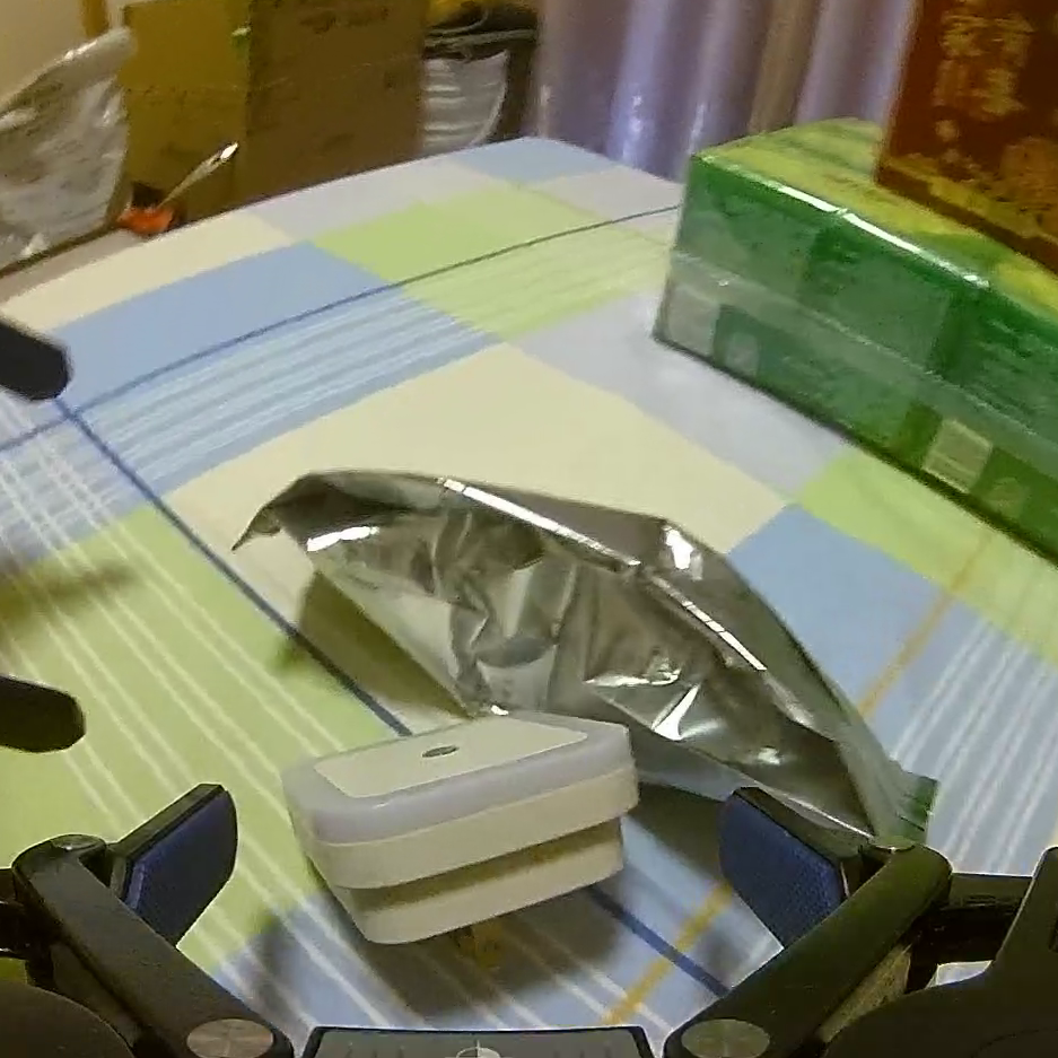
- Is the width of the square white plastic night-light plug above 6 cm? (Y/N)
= N
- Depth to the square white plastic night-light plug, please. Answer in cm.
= 13.1
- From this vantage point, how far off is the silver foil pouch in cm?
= 19.7
